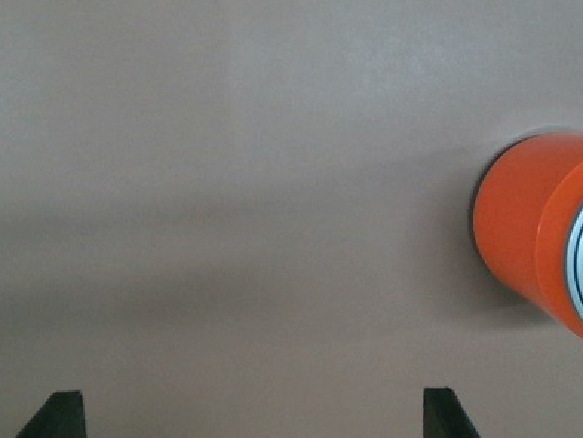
Please report the distance between the lens and the surface at <505, 285>. ~648 mm
Work out how far the surface at <236, 21> is from the camera's viewpoint. ~596 mm
Estimate the camera's range to the surface at <190, 241>. ~641 mm
Let me know the depth of the surface at <491, 49>. ~600 mm
What is the distance between the camera and the surface at <558, 86>? ~607 mm
So how far away from us is the surface at <548, 324> in this picture? ~657 mm
Find the depth of the surface at <261, 432>. ~683 mm
